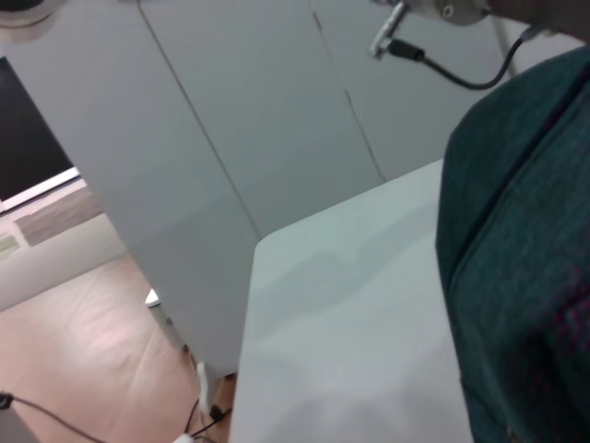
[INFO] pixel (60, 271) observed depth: 3.6 meters
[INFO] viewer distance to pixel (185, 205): 1.4 meters
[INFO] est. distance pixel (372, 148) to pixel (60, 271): 2.9 meters
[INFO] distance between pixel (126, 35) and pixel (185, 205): 0.4 meters
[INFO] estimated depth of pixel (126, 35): 1.2 meters
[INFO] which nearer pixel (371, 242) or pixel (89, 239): pixel (371, 242)
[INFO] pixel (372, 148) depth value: 1.3 meters
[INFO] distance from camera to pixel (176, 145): 1.3 meters
